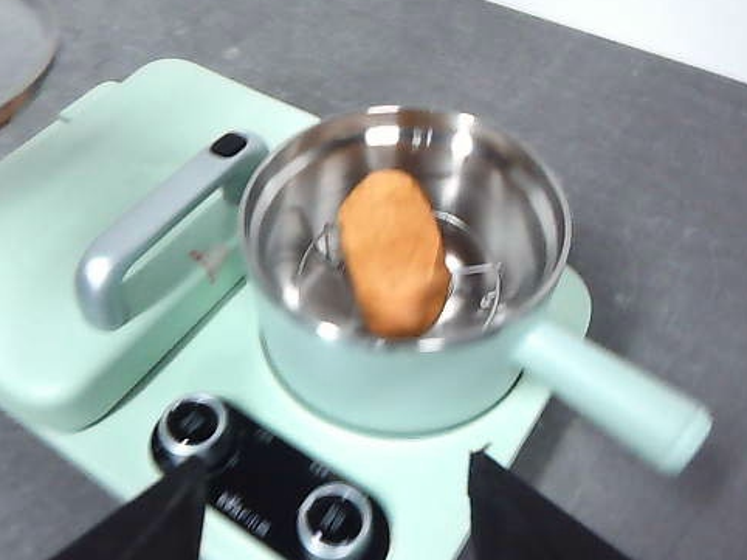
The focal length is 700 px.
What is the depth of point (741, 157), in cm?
54.1
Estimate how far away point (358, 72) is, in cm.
62.1
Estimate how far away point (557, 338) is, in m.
0.316
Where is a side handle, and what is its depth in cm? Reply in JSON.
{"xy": [222, 165], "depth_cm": 37.1}
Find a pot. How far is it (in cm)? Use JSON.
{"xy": [501, 210], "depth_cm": 35.2}
